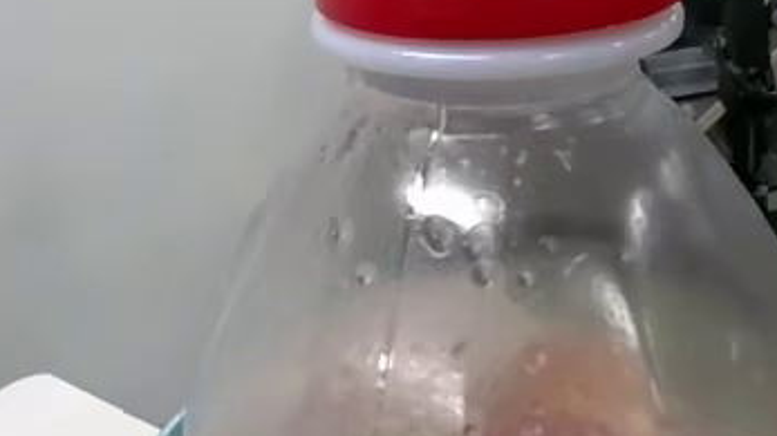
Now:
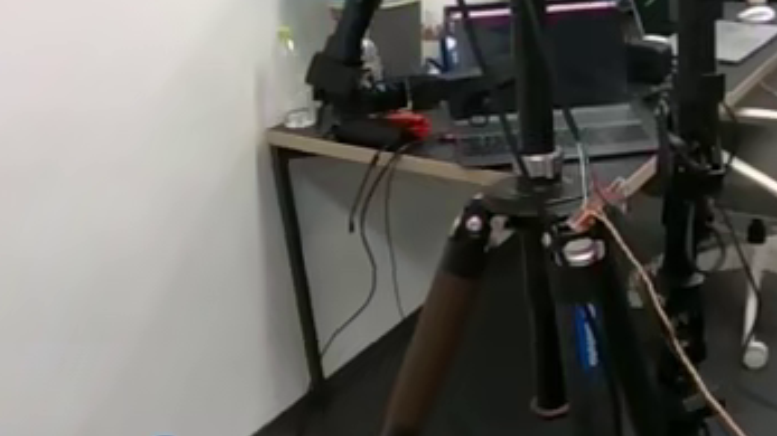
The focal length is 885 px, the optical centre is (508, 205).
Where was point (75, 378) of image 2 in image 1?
[211, 331]
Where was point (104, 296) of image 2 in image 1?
[230, 256]
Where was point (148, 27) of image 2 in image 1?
[251, 10]
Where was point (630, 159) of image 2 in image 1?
[703, 99]
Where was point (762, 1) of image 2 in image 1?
out of view
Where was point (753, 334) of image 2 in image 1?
out of view
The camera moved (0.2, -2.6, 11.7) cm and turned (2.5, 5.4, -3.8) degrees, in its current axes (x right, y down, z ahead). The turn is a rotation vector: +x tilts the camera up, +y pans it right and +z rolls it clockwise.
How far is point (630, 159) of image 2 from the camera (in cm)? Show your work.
In image 1: (703, 99)
Lens distortion: small
Corrected for the turn = (703, 99) rotated by (-2.5, -5.4, 3.8) degrees = (622, 150)
Disparity in y = 150 − 159 = -9 px, too small to triangulate
Estimated depth ≈ 153.9 cm
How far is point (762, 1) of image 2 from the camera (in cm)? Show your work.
In image 1: out of view, so can't triangulate
Estimated depth ≈ 258.1 cm
